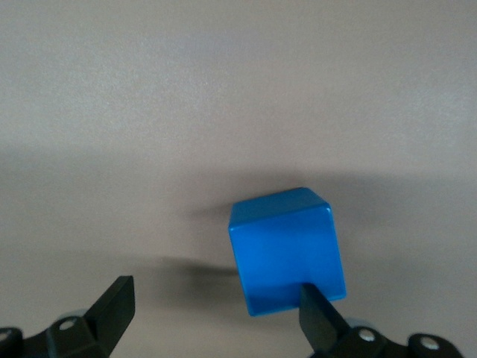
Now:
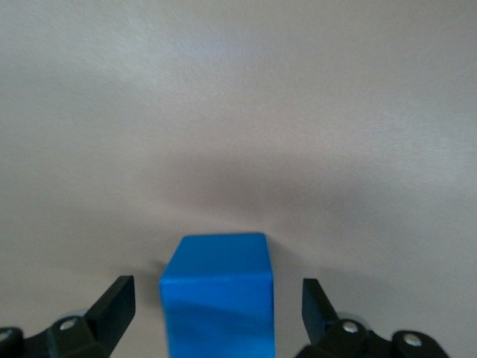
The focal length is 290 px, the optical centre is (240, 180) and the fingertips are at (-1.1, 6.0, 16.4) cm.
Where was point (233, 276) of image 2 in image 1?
[293, 214]
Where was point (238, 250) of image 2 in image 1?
[288, 201]
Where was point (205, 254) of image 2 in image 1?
[260, 208]
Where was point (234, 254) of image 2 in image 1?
[286, 203]
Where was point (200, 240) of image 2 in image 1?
[249, 202]
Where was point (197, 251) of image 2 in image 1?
[252, 209]
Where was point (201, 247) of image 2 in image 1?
[253, 206]
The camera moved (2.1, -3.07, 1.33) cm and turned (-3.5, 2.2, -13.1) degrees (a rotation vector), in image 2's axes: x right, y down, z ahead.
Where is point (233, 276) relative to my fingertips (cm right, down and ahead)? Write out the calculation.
Match in image 1: (293, 214)
Lens distortion: small
Corrected for the turn = (293, 214) rotated by (3.5, -2.2, 13.1) degrees = (274, 206)
Parallax in y = 206 − 276 = -70 px
Pixels from centre = 206 − 180 = 26 px
Depth = (focal length × move down − pixels from centre × move ahead) / parallax = (290 × (-3.07) − 26 × 1.33) / (-70) = (-890.3 − 34.58) / (-70) = -924.88 / (-70) = 13.2 cm
Right of the camera = (x − centre x) × depth / focal length = (233 − 240) × 13.2 / 290 = -0.3 cm
Down from the camera = (y − centre y) × depth / focal length = (276 − 180) × 13.2 / 290 = 4.4 cm
From the fingertips = (right, down, depth) − fingertips = (-0.3, 4.4, 13.2) − (-1.1, 6.0, 16.4) = (0.8, -1.6, -3.2) cm
Is that point where the fingertips would close? no
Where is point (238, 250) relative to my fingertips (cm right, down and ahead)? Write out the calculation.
Match in image 1: (288, 201)
Lens distortion: small
Corrected for the turn = (288, 201) rotated by (3.5, -2.2, 13.1) degrees = (273, 192)
Parallax in y = 192 − 250 = -58 px
Pixels from centre = 192 − 180 = 12 px
Depth = (focal length × move down − pixels from centre × move ahead) / parallax = (290 × (-3.07) − 12 × 1.33) / (-58) = (-890.3 − 15.96) / (-58) = -906.26 / (-58) = 15.6 cm
Right of the camera = (x − centre x) × depth / focal length = (238 − 240) × 15.6 / 290 = -0.1 cm
Down from the camera = (y − centre y) × depth / focal length = (250 − 180) × 15.6 / 290 = 3.8 cm
From the fingertips = (right, down, depth) − fingertips = (-0.1, 3.8, 15.6) − (-1.1, 6.0, 16.4) = (1.0, -2.2, -0.8) cm
Is that point where the fingertips would close? no
